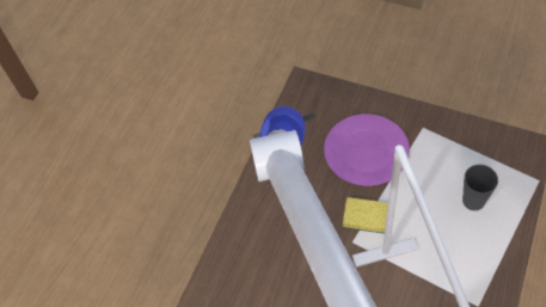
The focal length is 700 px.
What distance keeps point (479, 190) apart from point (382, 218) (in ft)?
0.87

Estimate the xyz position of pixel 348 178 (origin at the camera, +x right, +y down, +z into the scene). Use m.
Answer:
(0.193, 0.064, 1.791)

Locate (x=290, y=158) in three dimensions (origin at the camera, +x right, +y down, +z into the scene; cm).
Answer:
(3.0, 0.8, 116.3)

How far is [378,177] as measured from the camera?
5.872 ft

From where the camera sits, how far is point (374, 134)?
1872 mm

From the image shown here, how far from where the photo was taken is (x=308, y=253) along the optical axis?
38.76 inches

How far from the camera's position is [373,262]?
5.486ft

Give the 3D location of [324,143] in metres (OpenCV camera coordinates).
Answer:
(0.138, -0.026, 1.873)

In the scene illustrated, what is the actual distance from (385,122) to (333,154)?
172 millimetres

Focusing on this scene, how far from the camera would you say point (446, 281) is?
64.31 inches

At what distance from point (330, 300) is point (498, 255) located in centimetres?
89.0

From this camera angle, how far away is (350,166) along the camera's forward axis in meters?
1.82

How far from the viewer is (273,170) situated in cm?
115.3

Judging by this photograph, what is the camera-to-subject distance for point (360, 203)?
1.73 meters

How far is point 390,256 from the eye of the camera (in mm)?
1670
